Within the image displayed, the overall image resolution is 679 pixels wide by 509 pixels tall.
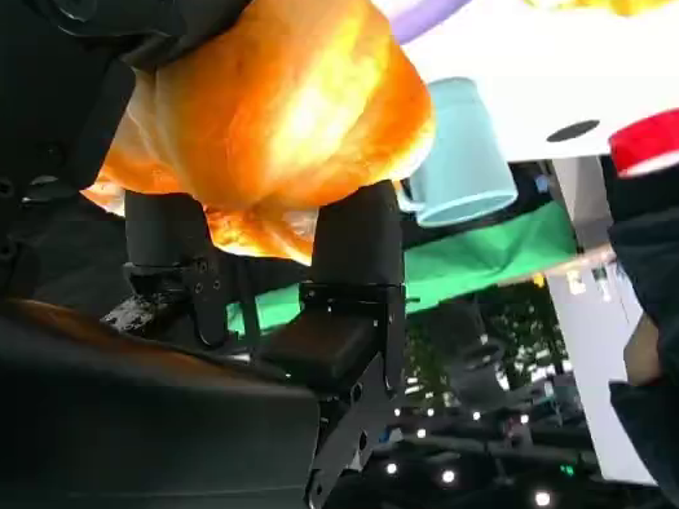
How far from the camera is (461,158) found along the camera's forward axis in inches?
14.58

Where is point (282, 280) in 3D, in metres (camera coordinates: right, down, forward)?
(-0.094, 0.044, 0.834)

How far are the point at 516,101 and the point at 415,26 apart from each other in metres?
0.213

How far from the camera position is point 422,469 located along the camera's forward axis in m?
3.809

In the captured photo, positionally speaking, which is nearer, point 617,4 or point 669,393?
point 617,4

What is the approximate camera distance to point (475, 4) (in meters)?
0.296

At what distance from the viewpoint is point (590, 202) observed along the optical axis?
1658 mm

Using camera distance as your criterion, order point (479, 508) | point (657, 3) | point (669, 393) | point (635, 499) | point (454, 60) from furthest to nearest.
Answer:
point (479, 508), point (635, 499), point (669, 393), point (454, 60), point (657, 3)

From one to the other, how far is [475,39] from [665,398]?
32.33 inches

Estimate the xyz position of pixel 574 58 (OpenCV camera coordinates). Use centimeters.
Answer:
(17.9, -14.9, 39.1)

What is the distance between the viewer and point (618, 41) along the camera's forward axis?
38.0 cm

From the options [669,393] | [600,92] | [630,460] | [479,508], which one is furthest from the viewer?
[479,508]

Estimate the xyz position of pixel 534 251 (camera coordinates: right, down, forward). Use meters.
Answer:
(0.385, -0.006, 1.010)

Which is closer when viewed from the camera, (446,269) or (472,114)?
(472,114)

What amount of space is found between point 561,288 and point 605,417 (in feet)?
2.080

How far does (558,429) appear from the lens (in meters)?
3.468

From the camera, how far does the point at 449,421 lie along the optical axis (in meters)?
3.839

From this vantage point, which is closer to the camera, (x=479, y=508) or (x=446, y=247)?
(x=446, y=247)

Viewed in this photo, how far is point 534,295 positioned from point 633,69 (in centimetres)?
403.7

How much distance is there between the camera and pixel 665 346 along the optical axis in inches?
34.41

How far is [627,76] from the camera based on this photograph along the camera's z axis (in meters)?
0.446

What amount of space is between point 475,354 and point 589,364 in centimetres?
63.4

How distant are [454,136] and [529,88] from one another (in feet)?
0.350
